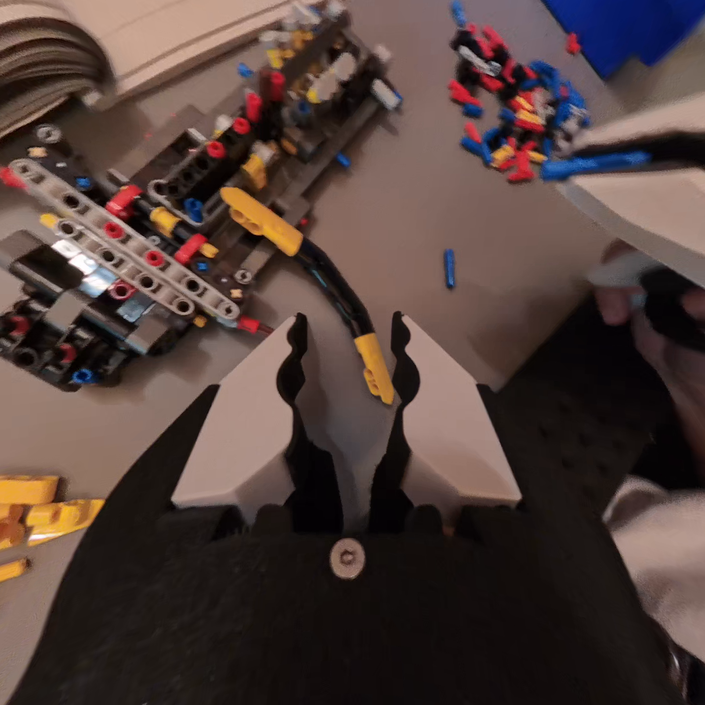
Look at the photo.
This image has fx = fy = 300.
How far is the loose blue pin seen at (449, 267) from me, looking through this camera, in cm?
18 cm

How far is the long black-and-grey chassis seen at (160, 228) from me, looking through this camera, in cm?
12 cm

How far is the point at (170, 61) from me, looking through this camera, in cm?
15 cm

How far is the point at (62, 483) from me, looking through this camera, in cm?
12 cm

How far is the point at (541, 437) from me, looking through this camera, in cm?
17 cm

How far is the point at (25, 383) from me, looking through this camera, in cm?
12 cm

